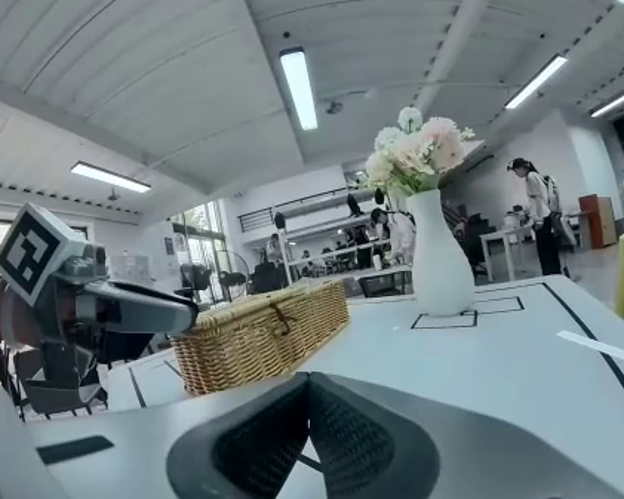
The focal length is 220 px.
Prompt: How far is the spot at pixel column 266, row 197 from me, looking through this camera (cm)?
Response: The camera is 494.2 cm from the spot at pixel column 266, row 197.

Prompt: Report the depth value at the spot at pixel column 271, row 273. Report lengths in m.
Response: I'd estimate 4.111 m.

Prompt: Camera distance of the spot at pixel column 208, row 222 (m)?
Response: I'd say 4.792 m.

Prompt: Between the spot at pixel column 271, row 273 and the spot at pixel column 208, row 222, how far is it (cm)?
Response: About 204.3 cm.

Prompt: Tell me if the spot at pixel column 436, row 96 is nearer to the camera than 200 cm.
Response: No

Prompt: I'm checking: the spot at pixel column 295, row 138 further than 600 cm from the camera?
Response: No

